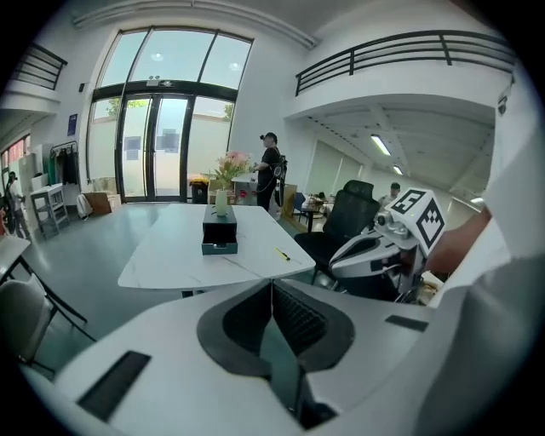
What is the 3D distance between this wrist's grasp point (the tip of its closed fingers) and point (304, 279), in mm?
1543

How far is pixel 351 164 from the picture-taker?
446.8 centimetres

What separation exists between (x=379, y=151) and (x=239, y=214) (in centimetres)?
513.6

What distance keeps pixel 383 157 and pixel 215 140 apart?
561.3 cm

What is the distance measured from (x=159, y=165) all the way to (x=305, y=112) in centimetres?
341.0

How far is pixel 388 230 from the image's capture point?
0.538 feet

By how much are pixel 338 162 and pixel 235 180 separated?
147.71 inches

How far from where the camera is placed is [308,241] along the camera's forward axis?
1.291 metres

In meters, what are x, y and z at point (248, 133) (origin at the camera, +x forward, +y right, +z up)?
(2.619, -0.560, 1.914)

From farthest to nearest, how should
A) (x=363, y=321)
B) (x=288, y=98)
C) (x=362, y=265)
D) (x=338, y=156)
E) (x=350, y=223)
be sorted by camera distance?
(x=338, y=156)
(x=288, y=98)
(x=350, y=223)
(x=362, y=265)
(x=363, y=321)

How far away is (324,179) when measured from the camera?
166.61 inches

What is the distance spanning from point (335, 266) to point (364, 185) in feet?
4.346

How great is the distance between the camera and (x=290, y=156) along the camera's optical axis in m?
3.260

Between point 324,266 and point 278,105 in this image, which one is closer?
point 324,266

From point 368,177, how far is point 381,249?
20.718 feet

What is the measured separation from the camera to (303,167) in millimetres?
3584

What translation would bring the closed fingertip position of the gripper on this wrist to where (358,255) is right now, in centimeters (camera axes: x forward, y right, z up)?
(5.6, 11.9, -0.5)

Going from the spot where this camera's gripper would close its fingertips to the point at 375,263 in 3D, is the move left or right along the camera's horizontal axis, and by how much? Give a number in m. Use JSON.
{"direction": "right", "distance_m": 0.134}

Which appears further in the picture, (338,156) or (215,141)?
(338,156)

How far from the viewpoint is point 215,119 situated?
2.383 meters

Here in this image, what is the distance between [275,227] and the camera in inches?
29.78

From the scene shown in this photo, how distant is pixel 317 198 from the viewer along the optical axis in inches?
167.40

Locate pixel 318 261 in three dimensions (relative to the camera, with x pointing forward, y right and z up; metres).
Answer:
(1.078, 0.404, -0.397)

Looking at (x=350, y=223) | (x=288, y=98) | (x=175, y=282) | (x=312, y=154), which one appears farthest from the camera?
(x=312, y=154)

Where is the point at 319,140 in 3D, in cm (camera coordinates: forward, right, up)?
(348.2, 144.2, 232.7)

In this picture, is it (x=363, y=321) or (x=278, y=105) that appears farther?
(x=278, y=105)

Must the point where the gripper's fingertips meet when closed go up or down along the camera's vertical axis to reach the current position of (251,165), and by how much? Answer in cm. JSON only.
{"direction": "up", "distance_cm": 28.2}
